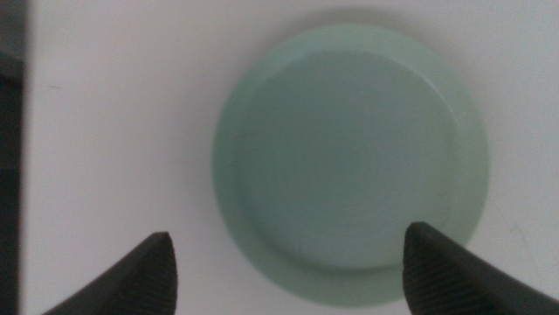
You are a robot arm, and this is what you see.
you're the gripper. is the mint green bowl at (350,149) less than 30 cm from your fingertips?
yes
